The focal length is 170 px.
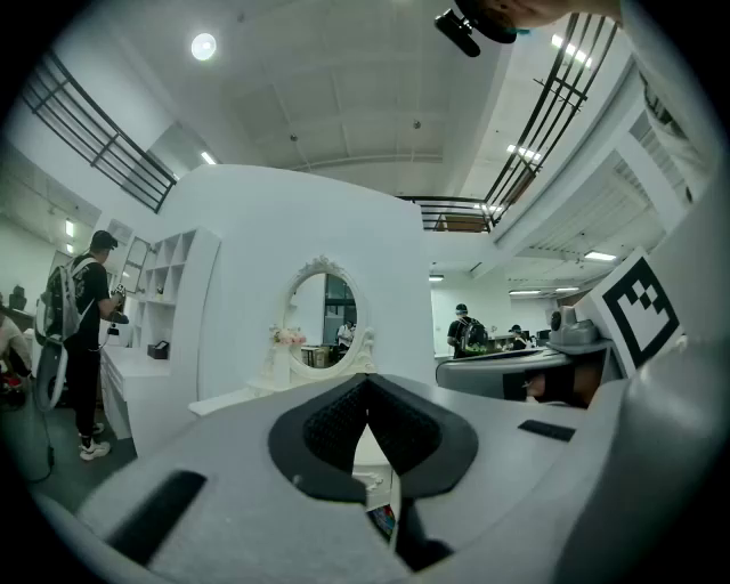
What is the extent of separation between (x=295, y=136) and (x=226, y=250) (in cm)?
430.5

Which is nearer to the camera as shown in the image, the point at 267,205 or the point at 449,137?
the point at 267,205

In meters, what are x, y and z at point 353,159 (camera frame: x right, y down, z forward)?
(-0.335, -3.742, 4.259)

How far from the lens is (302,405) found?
0.067 meters

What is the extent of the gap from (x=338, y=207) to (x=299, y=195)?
400 millimetres

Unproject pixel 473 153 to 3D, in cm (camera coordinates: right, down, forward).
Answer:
(262.0, -325.5, 306.9)

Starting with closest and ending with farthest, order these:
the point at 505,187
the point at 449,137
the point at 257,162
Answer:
1. the point at 505,187
2. the point at 449,137
3. the point at 257,162

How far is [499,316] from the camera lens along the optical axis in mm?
3460

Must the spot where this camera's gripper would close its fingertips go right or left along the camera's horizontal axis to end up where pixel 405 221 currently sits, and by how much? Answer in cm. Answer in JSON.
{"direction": "right", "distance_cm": 26.7}

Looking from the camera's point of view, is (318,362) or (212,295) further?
(212,295)

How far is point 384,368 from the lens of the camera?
0.847 metres

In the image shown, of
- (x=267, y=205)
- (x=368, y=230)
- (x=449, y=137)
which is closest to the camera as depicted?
(x=368, y=230)

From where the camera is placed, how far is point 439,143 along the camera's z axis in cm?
354.4

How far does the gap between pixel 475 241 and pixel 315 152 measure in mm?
4706

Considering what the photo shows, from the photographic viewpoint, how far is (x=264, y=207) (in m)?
1.300

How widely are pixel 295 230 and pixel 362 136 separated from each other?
4.341m

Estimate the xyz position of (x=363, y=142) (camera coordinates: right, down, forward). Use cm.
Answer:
(-3.7, -394.5, 378.5)

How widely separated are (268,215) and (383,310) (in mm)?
1214

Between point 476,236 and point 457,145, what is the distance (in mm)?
2797

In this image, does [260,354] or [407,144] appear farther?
[407,144]

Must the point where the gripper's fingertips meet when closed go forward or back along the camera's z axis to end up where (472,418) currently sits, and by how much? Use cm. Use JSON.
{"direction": "back", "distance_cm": 5.9}

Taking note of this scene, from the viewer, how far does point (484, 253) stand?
2.659 m

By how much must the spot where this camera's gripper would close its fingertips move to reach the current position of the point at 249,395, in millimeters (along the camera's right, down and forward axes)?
(-619, 512, 613)

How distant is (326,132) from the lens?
3.468m

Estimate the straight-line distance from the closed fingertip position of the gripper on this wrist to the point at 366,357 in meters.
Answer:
0.792

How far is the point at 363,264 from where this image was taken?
102.8 centimetres

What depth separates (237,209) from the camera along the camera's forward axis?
134.6 centimetres
